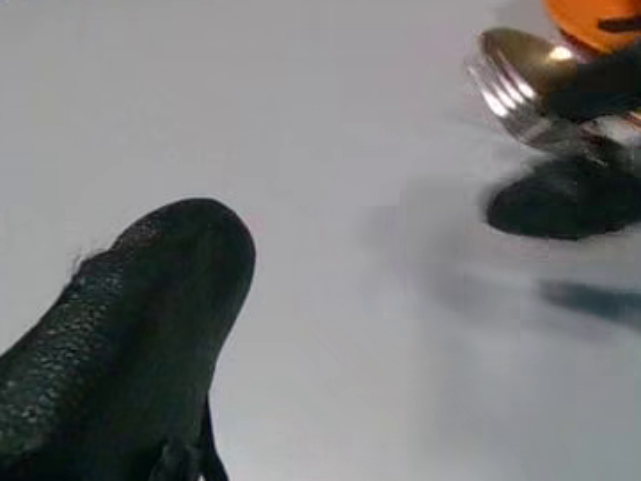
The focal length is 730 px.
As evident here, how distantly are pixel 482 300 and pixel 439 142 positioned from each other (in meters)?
0.10

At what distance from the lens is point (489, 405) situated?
0.801ft

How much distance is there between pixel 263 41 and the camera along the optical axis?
1.551 feet

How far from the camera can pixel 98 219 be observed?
37.7 centimetres

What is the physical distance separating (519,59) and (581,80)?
0.11 meters

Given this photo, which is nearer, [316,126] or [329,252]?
[329,252]

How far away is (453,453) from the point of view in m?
0.24

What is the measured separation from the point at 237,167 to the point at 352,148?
0.06 m

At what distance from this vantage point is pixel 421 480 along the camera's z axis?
0.23 meters

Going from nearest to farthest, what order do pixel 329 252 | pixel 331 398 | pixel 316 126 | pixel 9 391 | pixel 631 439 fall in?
pixel 9 391 → pixel 631 439 → pixel 331 398 → pixel 329 252 → pixel 316 126

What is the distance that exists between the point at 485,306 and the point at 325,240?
81mm

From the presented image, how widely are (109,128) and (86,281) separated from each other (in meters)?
0.38

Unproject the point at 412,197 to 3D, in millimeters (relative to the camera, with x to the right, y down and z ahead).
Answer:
(43, -19, 326)

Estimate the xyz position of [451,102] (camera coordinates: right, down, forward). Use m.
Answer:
(0.069, -0.072, 0.372)

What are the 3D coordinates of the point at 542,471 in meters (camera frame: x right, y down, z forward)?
(0.069, 0.071, 0.223)

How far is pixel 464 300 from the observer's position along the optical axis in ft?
0.91

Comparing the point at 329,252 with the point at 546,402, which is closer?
the point at 546,402

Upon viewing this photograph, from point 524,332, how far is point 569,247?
4.5 cm

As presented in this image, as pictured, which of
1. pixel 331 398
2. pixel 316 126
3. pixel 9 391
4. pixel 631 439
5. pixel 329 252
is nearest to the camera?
pixel 9 391

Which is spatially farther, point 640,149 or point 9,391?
point 640,149

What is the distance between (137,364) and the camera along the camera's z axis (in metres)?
0.07

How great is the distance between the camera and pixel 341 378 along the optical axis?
0.881ft

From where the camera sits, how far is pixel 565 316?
260 mm
